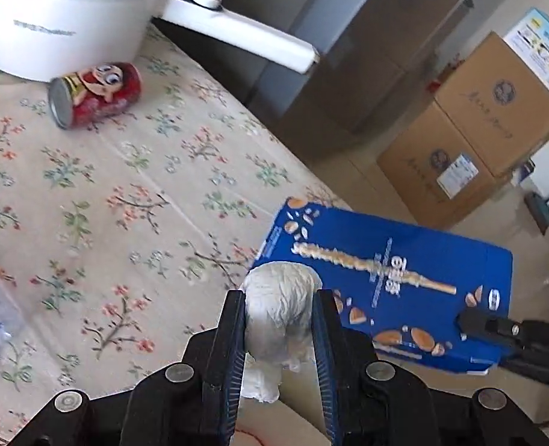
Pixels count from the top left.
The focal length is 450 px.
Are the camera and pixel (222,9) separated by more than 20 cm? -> yes
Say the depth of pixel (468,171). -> about 98.8 cm
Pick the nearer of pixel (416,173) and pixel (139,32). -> pixel (139,32)
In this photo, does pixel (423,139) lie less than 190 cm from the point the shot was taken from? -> yes
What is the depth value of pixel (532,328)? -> about 17.0 cm
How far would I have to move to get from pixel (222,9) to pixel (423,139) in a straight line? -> about 87.3 cm
